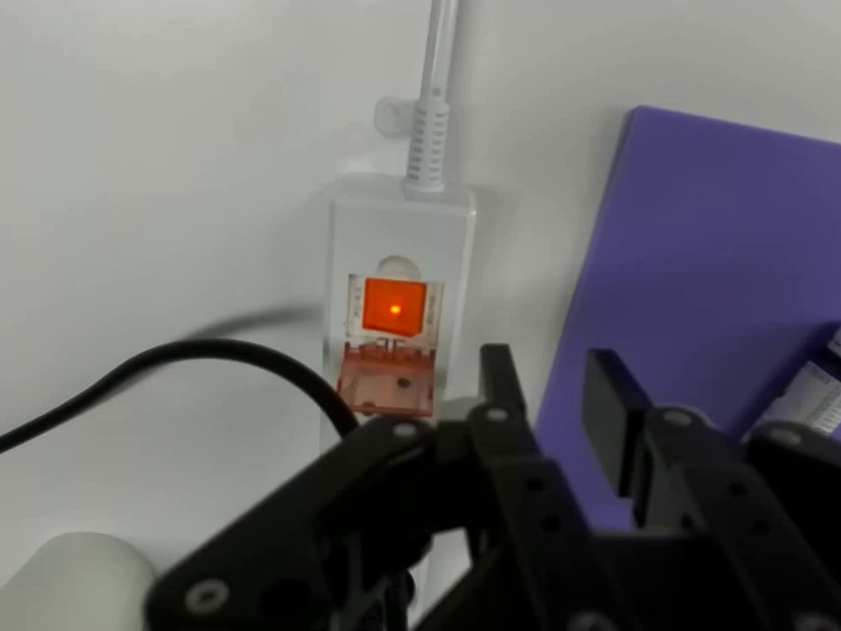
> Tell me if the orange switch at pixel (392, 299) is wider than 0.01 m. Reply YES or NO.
YES
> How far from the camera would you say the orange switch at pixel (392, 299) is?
The depth is 0.226 m.
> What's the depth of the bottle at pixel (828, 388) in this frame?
Approximately 0.262 m.
